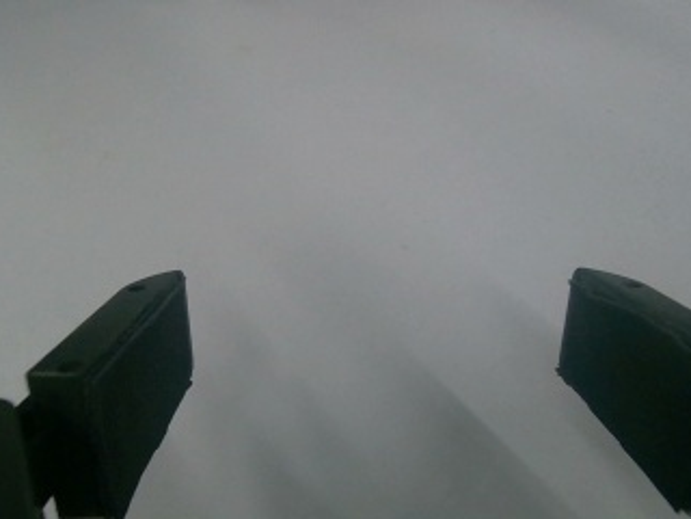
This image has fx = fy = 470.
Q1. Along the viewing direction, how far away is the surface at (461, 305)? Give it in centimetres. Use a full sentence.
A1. The camera is separated from the surface at (461, 305) by 14.2 centimetres.

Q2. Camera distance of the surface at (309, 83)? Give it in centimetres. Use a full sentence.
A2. The camera sees the surface at (309, 83) at a depth of 20.7 centimetres.

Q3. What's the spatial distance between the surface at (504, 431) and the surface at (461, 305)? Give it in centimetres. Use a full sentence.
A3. The real-world distance between the surface at (504, 431) and the surface at (461, 305) is approximately 3.7 centimetres.

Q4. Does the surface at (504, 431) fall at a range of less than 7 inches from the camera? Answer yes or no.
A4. Yes

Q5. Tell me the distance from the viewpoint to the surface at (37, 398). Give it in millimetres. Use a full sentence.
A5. Relative to the camera, the surface at (37, 398) sits at a depth of 60 millimetres.

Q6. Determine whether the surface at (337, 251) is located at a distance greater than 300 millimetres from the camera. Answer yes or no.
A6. No

